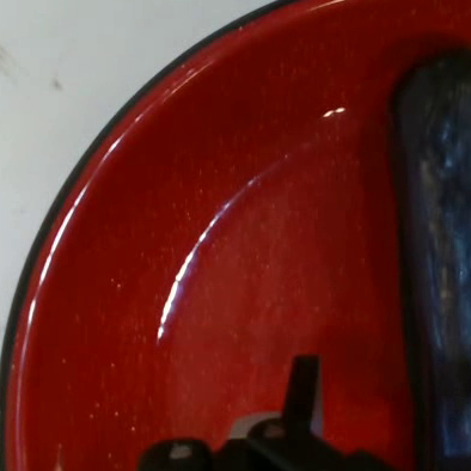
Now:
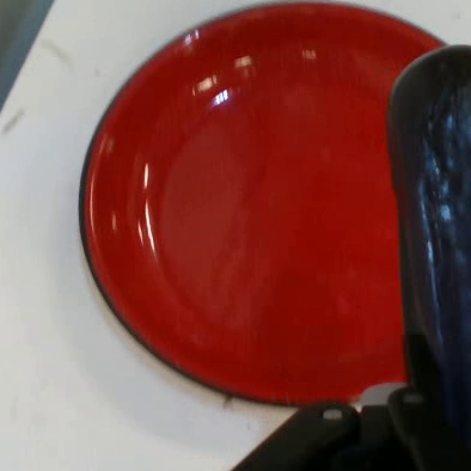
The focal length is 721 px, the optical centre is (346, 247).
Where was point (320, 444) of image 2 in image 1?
on the gripper
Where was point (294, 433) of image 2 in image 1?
on the gripper
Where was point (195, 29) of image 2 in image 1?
[240, 28]
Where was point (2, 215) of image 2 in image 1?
out of view
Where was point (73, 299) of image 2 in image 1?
out of view
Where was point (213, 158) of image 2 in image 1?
[266, 277]
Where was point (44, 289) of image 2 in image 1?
out of view
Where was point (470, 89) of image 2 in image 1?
moved
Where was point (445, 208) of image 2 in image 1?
moved
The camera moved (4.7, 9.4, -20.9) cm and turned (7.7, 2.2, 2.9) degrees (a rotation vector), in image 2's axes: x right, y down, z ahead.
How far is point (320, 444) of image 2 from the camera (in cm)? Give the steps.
Same point in image 1: it moves with the camera, so can't triangulate
Depth ≈ 12.2 cm
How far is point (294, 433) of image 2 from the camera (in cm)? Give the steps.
Same point in image 1: it moves with the camera, so can't triangulate
Depth ≈ 12.6 cm
